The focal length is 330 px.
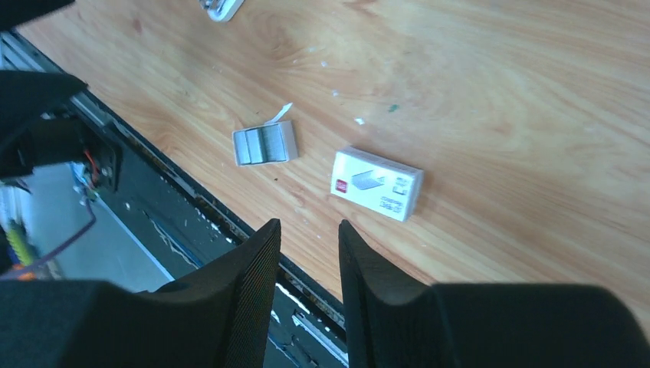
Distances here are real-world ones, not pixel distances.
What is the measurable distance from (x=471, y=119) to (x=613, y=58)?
2.44 inches

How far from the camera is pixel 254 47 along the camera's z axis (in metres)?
0.256

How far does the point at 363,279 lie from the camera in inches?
3.13

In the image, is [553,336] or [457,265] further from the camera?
[457,265]

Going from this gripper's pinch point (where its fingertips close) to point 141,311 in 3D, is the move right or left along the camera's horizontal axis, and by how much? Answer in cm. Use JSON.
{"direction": "left", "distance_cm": 1.6}

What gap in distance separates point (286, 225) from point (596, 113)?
215 millimetres

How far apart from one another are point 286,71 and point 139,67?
0.207m

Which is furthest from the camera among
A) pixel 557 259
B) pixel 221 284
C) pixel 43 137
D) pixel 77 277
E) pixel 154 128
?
pixel 77 277

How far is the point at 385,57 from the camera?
19.9 cm

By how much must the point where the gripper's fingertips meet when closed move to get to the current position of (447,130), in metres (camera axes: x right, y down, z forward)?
(0.077, -0.049, 0.039)

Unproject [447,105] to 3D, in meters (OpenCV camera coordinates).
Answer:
(0.070, -0.043, 0.185)

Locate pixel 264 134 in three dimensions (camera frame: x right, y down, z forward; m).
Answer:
(-0.045, -0.037, 0.255)

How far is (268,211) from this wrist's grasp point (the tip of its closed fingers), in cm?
14.6

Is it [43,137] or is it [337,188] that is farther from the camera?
[43,137]

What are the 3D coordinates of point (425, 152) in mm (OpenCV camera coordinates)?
(62, -17, 198)

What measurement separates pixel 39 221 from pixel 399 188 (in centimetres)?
83.4

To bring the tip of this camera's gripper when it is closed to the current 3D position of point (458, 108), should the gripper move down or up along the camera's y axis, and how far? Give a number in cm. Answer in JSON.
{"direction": "up", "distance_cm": 6.0}

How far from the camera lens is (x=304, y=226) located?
0.268 meters

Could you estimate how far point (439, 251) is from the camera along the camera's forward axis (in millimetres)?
207

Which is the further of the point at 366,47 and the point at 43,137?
the point at 43,137

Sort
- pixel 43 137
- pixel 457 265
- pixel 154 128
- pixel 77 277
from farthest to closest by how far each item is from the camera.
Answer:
1. pixel 77 277
2. pixel 43 137
3. pixel 154 128
4. pixel 457 265

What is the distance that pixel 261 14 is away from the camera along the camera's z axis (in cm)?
24.5

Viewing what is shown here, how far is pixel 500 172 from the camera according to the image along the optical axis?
6.98 inches

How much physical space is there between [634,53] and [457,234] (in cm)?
11.6

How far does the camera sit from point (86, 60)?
42.0 centimetres

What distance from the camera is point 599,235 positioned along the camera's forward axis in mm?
158

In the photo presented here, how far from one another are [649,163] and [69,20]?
1.913 ft
